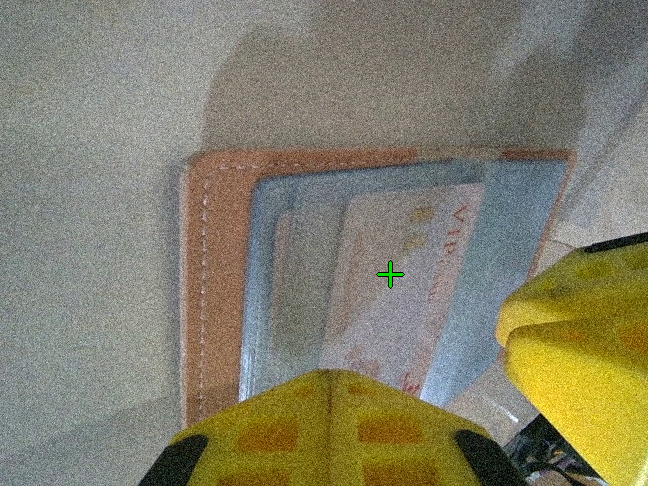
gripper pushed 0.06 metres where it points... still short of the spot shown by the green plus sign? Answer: No.
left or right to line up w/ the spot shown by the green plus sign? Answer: Right.
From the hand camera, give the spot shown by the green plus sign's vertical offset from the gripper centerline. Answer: Up by 0.017 metres.
